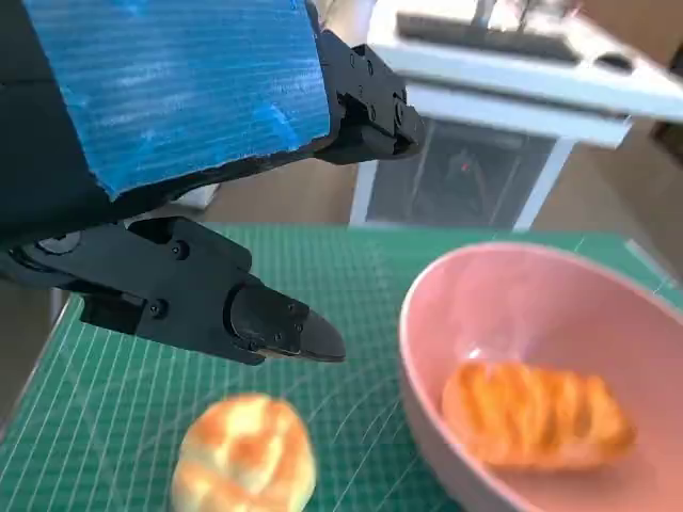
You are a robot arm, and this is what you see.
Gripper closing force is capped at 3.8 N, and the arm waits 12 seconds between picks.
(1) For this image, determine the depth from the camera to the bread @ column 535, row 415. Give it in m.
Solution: about 0.238 m
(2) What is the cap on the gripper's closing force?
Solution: 3.8 N
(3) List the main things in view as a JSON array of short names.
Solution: ["black gripper", "blue tape", "pink bowl", "bread in the bowl", "round bun", "green cutting mat", "white table"]
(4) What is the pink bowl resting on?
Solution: The green cutting mat
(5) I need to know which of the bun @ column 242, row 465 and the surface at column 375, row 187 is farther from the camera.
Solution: the surface at column 375, row 187
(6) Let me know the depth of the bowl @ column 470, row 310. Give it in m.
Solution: about 0.299 m
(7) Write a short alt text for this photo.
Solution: A black gripper with blue tape reaches over a green mat holding a round bun and a pink bowl with bread inside.
